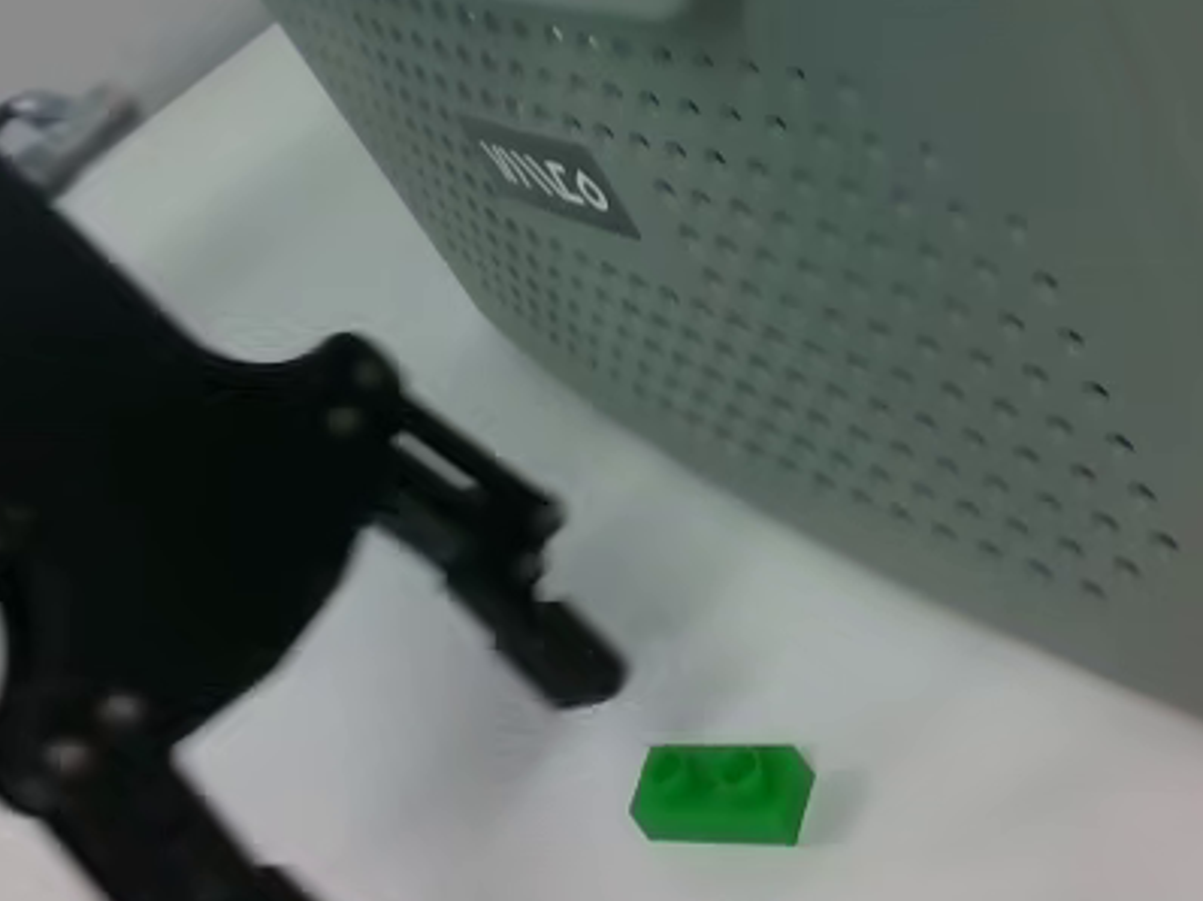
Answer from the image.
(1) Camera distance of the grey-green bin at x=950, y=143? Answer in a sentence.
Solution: Along the camera's viewing axis, the grey-green bin at x=950, y=143 is 23.2 centimetres out.
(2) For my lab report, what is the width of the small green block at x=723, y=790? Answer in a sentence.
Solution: Side to side, the width of the small green block at x=723, y=790 is about 1.8 centimetres.
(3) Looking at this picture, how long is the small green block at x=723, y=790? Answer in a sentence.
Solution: Judging from the image, the small green block at x=723, y=790 is about 3.3 centimetres long.
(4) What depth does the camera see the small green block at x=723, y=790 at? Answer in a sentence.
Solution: From the viewpoint of this photo, the small green block at x=723, y=790 is 33.8 centimetres away.
